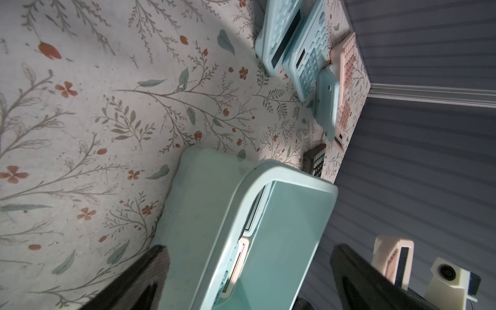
<question>Please state the horizontal and vertical adjustment that aligns the gripper's axis with the blue calculator at (303, 62). A rough figure will do. Tell me briefly.</question>
<answer>Adjust 10 cm right and 8 cm up.</answer>
<question>Along the line the hand is pointing, how far ahead of the fingertips does the blue calculator at (303, 62) lie? A rough figure will do. Tell me briefly.</question>
<answer>Something like 28 cm.</answer>
